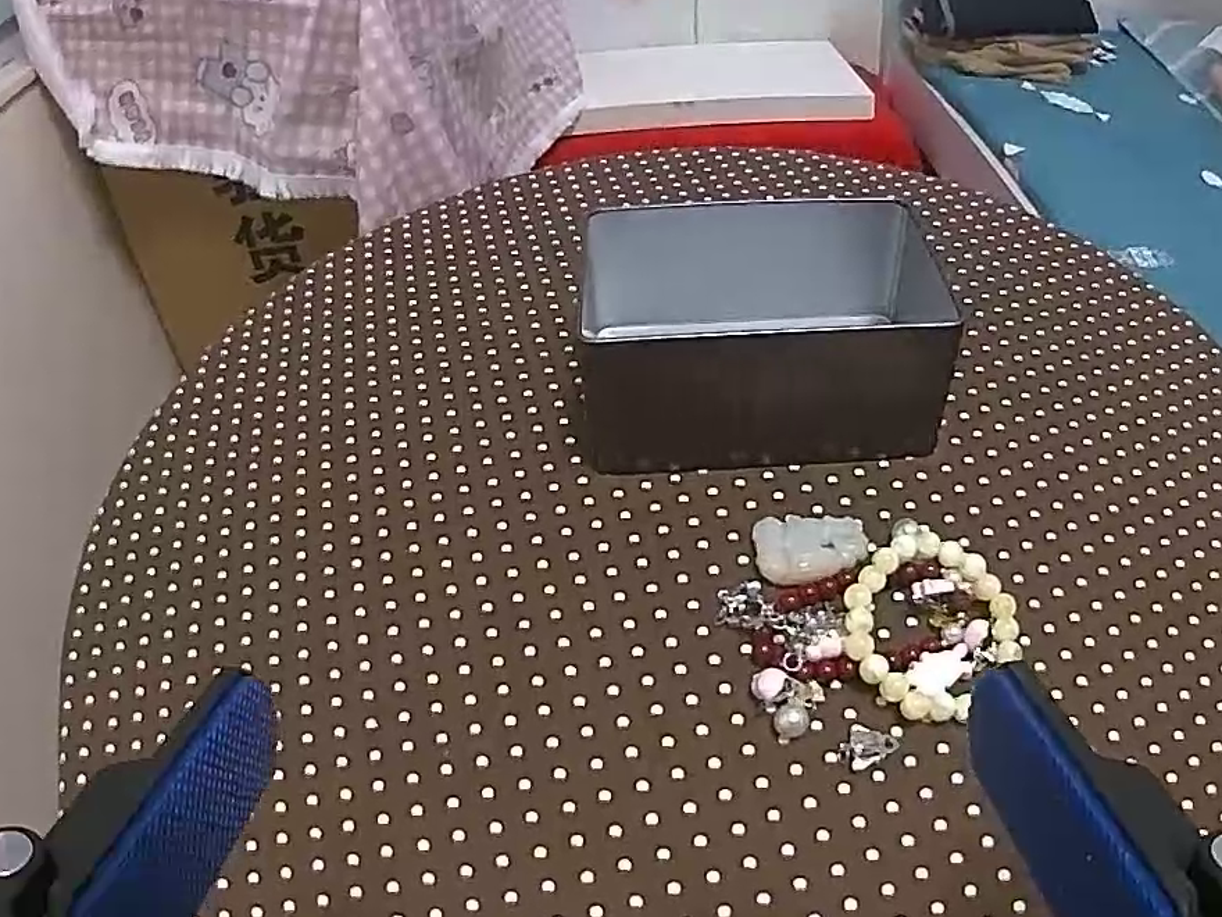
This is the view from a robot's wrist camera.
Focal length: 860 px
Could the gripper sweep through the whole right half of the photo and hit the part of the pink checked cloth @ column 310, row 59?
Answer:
no
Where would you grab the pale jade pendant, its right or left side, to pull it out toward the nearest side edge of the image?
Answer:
right
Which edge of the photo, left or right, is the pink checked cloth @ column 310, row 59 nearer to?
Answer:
left
